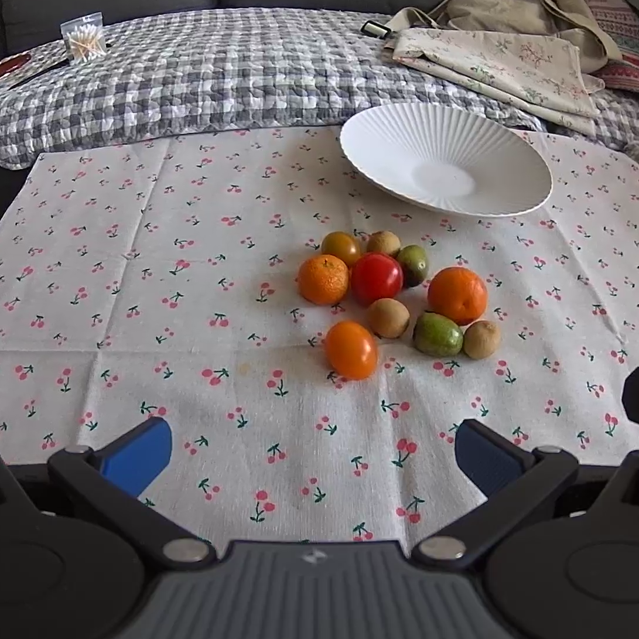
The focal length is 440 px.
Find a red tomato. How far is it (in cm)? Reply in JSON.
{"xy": [376, 276], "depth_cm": 30.6}
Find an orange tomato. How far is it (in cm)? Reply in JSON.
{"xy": [349, 344], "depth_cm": 27.0}
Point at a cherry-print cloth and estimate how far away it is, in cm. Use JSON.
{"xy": [132, 286], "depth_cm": 33.2}
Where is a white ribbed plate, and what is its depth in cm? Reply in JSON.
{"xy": [434, 156], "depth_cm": 44.3}
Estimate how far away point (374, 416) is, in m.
0.266
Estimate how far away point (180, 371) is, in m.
0.285
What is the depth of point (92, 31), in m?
0.524
